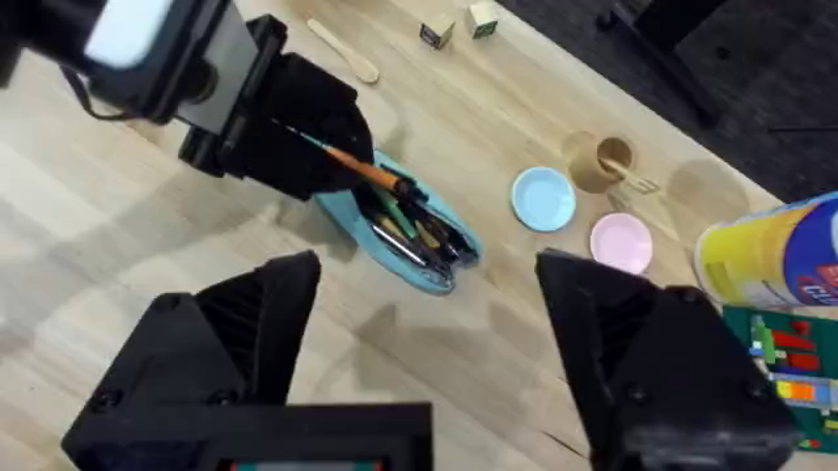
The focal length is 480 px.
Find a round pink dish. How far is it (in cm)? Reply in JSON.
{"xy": [621, 236], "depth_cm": 58.5}
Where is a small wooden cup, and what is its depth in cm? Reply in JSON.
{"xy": [589, 148], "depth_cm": 55.6}
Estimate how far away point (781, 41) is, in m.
1.72
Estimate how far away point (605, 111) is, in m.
0.62
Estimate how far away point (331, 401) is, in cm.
51.8
